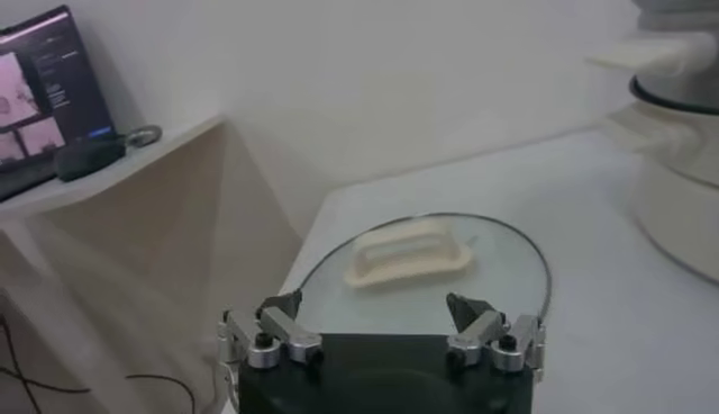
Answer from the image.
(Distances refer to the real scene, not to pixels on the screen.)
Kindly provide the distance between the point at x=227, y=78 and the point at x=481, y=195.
506 mm
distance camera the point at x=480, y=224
468 mm
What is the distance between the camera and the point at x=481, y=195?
534 mm
